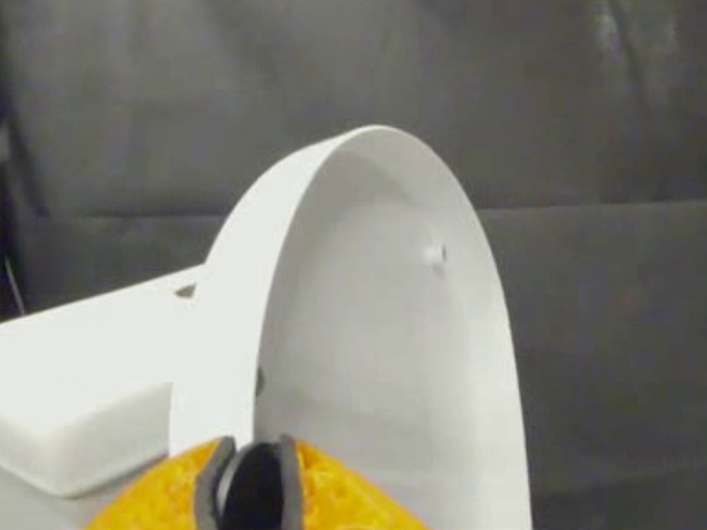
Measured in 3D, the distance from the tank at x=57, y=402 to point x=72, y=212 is 519 millimetres.
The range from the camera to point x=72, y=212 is 610 millimetres.
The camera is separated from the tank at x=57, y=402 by 156 millimetres.
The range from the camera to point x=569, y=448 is 645 millimetres.
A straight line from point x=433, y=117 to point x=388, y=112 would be 46 millimetres long.
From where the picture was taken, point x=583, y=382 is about 625 millimetres away.
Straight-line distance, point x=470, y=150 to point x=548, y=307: 205 millimetres.
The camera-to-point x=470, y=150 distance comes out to 580 millimetres.
